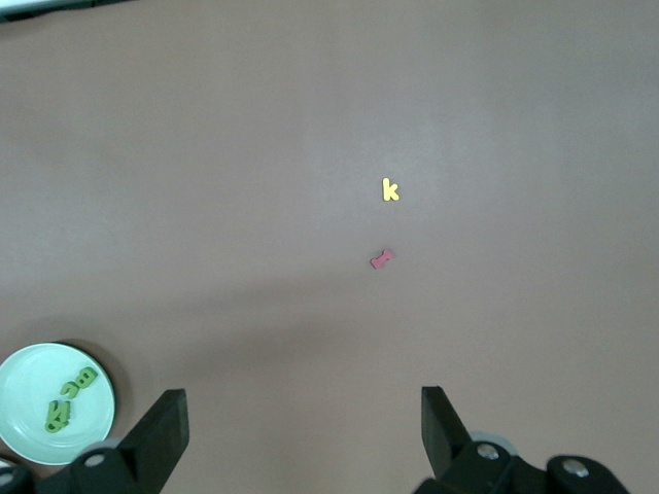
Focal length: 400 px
(1) Tell me the distance from the camera to the green plate at x=27, y=391. Use mm. Roughly is fine.
Solution: I'd say 636 mm.
(2) Along the viewing direction, how far away is the spot at pixel x=556, y=25? Use mm. Roughly is fine.
Solution: It's about 576 mm away.
(3) Tell me how far it is between the green plate at x=27, y=391 and the spot at pixel x=305, y=285. Use mm. Roughly is fine.
Solution: Roughly 482 mm.
(4) What depth does the camera see the spot at pixel x=305, y=285 at? Use mm. Roughly is fine.
Solution: That's 620 mm.
